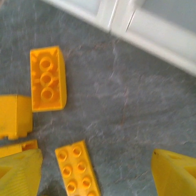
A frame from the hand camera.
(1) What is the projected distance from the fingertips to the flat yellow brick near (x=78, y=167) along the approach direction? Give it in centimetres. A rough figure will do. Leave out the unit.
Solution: 5
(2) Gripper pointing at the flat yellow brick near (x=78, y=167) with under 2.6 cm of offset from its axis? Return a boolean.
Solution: false
